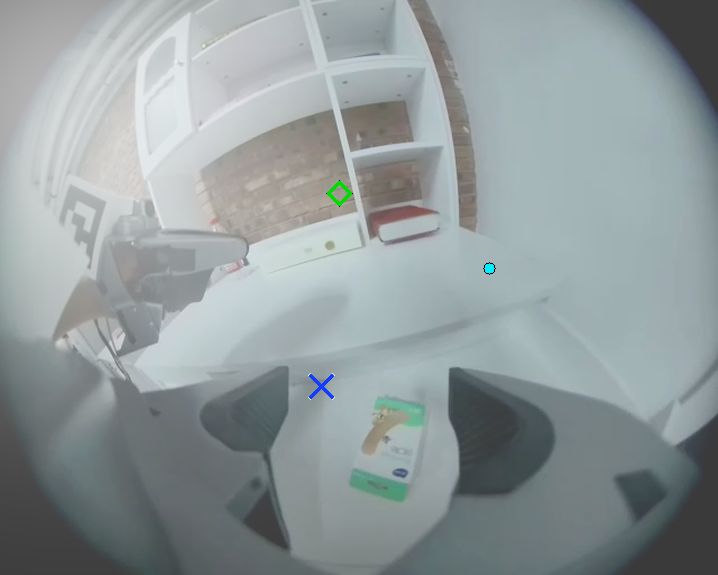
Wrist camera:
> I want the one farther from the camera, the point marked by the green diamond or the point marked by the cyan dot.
the point marked by the green diamond
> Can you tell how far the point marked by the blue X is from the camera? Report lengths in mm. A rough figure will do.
about 276mm
